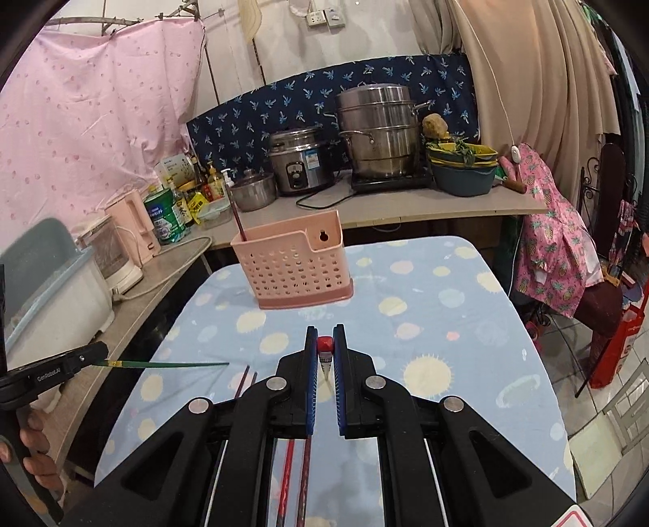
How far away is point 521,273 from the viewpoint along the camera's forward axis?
0.704m

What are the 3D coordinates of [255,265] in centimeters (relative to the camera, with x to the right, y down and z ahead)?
(-12.4, -1.3, 42.7)

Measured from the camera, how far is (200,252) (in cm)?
60.6

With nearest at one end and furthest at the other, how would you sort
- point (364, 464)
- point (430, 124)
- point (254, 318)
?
point (364, 464), point (254, 318), point (430, 124)

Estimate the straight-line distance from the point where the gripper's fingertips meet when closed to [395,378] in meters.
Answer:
0.210

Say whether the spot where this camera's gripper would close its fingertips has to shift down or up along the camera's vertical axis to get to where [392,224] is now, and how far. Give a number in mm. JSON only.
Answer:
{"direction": "up", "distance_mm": 167}

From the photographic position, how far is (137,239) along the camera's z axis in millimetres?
657

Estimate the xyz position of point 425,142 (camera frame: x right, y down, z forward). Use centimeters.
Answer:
(37.7, -49.4, 81.5)

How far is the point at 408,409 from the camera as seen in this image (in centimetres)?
5.8

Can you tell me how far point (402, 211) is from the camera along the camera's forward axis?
653mm

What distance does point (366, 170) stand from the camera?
2.638 ft

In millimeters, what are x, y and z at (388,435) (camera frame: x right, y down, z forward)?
(15, 39, 50)

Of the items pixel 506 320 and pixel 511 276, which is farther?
pixel 511 276

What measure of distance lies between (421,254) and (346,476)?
44.4 centimetres

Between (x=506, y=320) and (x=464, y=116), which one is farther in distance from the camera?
(x=464, y=116)

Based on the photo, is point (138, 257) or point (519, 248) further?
point (519, 248)

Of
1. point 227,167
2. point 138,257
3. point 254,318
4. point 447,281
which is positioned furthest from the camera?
point 227,167

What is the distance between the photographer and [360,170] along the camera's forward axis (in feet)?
2.696

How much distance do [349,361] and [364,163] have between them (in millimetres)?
815

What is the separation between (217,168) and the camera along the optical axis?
122.4 centimetres

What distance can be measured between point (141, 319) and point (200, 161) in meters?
1.085

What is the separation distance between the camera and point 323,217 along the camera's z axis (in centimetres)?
43.2

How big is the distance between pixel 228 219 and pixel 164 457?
37.49 inches

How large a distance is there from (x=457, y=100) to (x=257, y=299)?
43.02 inches

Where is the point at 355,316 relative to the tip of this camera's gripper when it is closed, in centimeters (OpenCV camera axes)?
(4.7, 3.6, 28.0)

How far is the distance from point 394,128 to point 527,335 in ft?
2.231

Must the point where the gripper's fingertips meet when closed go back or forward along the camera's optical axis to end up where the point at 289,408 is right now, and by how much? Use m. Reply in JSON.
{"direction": "back", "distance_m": 0.063}
